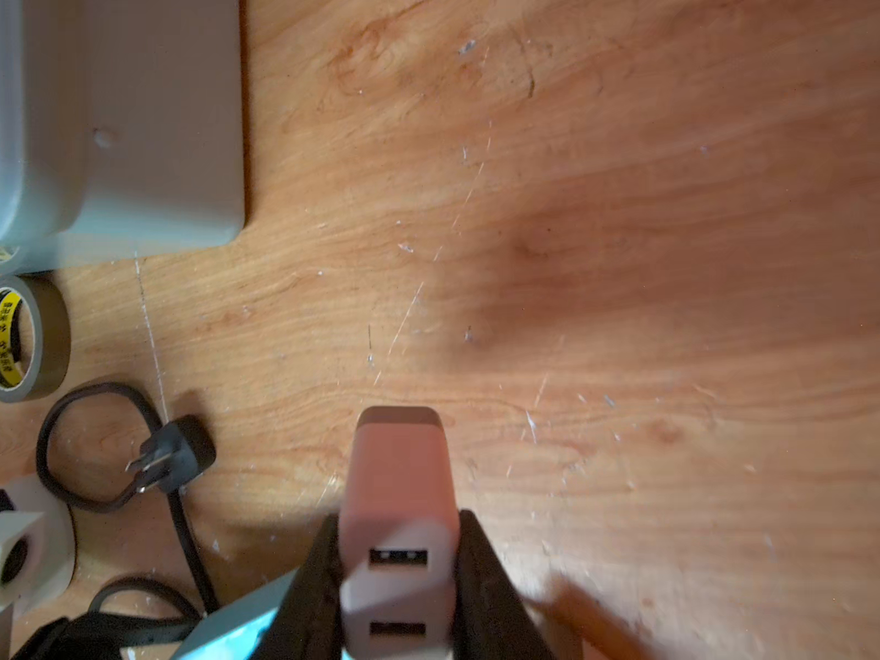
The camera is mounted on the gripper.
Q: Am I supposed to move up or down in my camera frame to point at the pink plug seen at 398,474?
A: Move the hand up.
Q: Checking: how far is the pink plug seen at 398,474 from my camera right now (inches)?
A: 3.1 inches from the camera.
